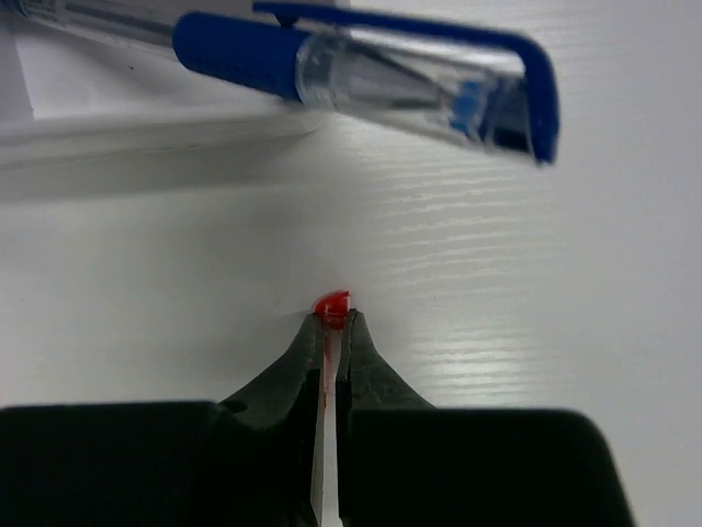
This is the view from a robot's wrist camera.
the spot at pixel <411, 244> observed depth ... 14.8 centimeters
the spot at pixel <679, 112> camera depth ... 14.0 centimeters
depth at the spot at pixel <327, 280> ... 15.0 centimeters
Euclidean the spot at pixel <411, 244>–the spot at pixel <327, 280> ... 3.1 centimeters
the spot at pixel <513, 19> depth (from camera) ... 13.1 centimeters
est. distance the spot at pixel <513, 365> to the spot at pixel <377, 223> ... 7.4 centimeters
